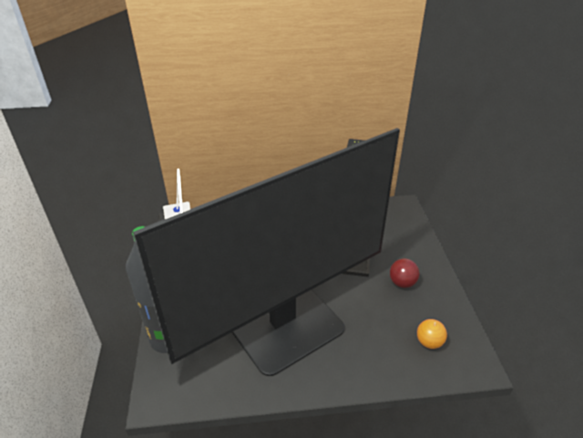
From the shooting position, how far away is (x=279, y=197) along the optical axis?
2.750 feet

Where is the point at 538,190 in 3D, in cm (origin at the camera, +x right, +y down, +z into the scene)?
(127.9, -14.8, 249.4)

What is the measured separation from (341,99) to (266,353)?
809mm

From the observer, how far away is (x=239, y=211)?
800 mm

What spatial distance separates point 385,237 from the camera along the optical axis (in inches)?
52.13

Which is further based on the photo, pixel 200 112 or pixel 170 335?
pixel 200 112

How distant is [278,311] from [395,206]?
1.848ft

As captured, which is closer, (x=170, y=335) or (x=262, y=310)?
(x=170, y=335)

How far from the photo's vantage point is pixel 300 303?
113.5 centimetres

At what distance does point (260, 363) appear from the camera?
1.011m

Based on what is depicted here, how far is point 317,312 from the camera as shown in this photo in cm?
111.4

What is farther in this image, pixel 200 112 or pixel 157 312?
pixel 200 112

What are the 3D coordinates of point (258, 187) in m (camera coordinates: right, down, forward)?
(-0.055, -0.052, 0.797)

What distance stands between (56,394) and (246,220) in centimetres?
94.6

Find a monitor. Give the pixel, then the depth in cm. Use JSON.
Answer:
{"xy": [269, 255], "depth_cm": 90.8}

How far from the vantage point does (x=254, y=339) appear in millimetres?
1057

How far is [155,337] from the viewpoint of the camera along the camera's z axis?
39.73 inches

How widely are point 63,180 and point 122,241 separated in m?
0.661
